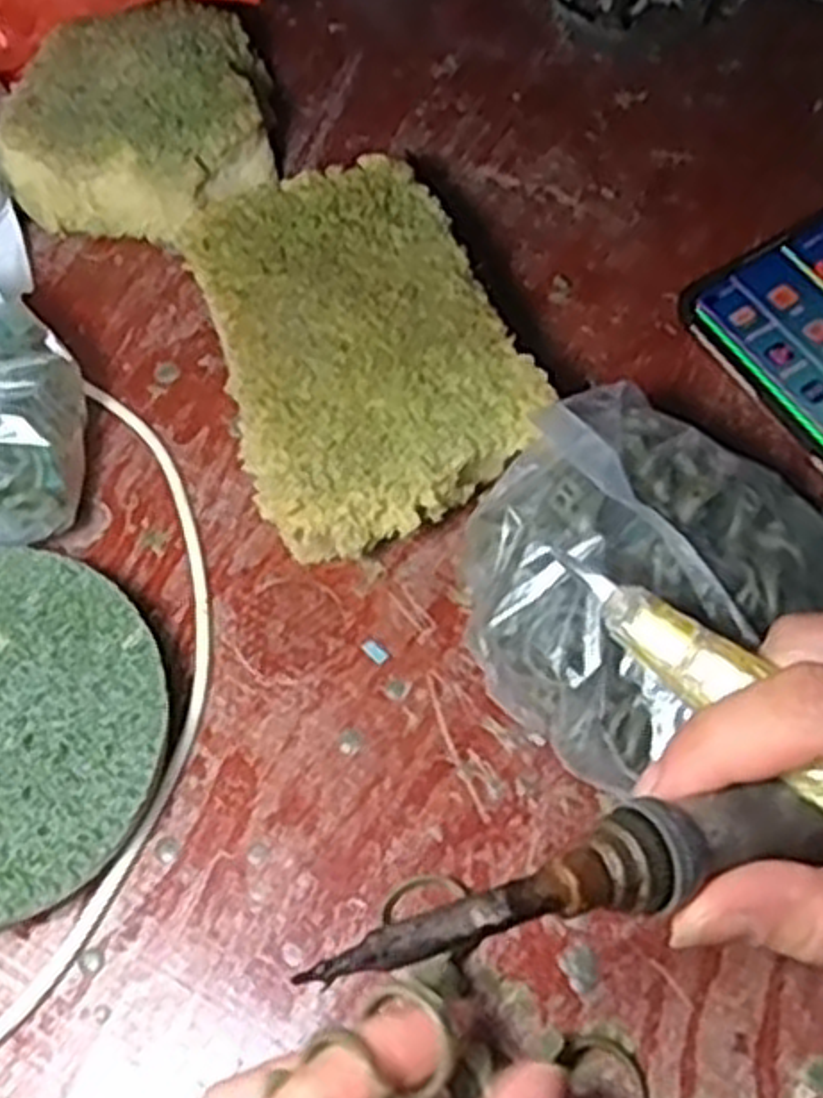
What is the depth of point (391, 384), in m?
0.375
